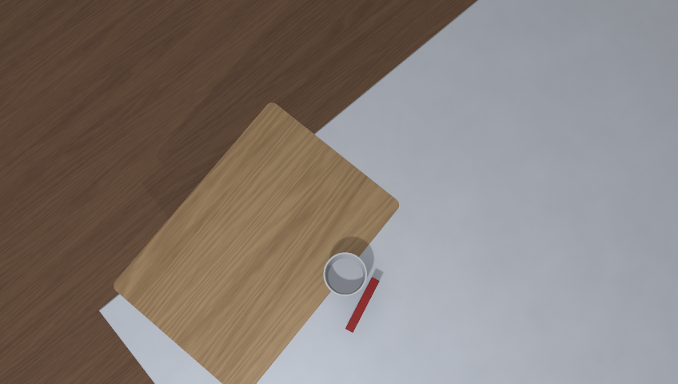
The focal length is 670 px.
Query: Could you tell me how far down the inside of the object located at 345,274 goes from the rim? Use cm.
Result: Approx. 4.9 centimetres.
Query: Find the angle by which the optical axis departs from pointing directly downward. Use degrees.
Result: Approx. 10°.
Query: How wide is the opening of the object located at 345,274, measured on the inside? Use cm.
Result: Approx. 5.5 centimetres.
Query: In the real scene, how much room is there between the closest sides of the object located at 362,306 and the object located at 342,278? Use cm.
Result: Approx. 0.5 centimetres.
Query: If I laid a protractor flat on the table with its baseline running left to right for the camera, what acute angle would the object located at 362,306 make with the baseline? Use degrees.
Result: Approx. 62°.
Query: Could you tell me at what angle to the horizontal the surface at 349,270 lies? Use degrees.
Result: Approx. 0°.
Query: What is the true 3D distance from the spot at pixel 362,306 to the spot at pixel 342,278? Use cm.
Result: Approx. 5.4 centimetres.
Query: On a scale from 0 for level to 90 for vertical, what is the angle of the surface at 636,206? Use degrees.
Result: Approx. 0°.
